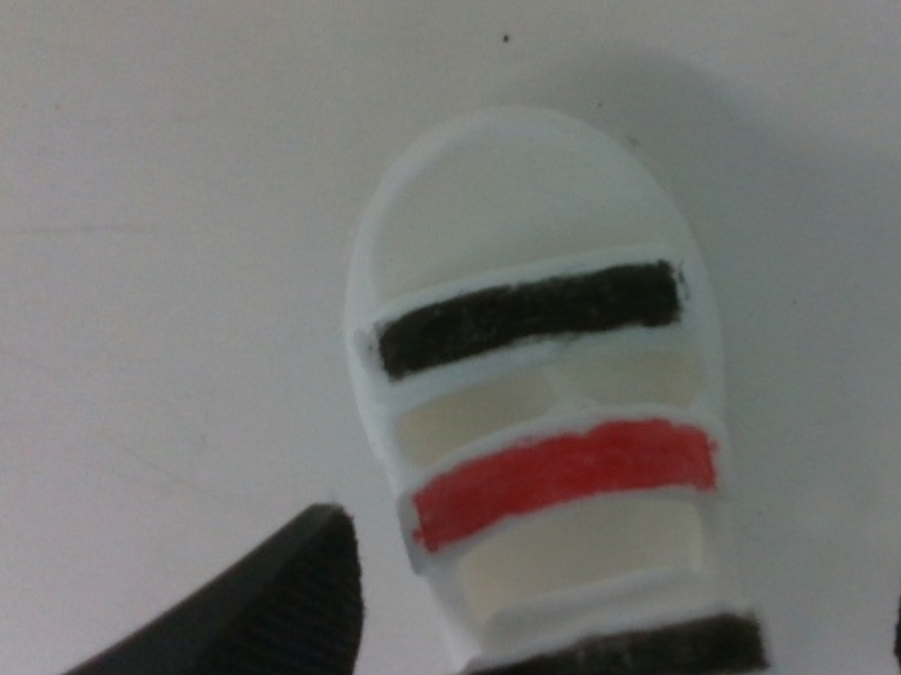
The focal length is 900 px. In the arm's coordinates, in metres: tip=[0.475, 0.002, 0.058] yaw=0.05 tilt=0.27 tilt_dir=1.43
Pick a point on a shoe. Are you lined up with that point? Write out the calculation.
Shoe: at (543, 439)
Spot straight below the gripper: (631, 546)
Gap right in the picture ≈ -0.012 m
Gap up in the picture ≈ 0.015 m
Picture right, in the arm's axes = (cos(yaw), sin(yaw)) = (cos(0.05), sin(0.05)) = (0.999, 0.050)
Picture up, in the arm's axes = (-sin(yaw), cos(yaw)) = (-0.050, 0.999)
Move = gap right × picture right + gap up × picture up = -0.012 × (0.999, 0.050) + 0.015 × (-0.050, 0.999) = (-0.013, 0.014) m
Target = tip + move = (0.475, 0.002) + (-0.013, 0.014) = (0.462, 0.016) m
Distance to move = √((-0.013)² + 0.014²) = 0.019 m
Lined up (within 0.02 m)? 0.019 < 0.02, so yes
